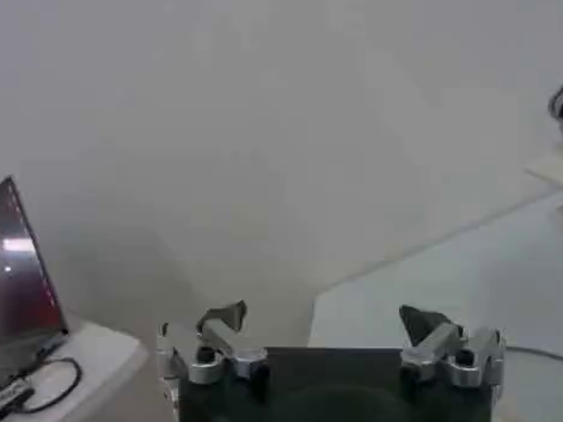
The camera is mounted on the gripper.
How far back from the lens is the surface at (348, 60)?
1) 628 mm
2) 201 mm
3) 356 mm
1

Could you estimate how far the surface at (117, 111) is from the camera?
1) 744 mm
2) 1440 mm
1

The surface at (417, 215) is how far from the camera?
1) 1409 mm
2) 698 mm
2

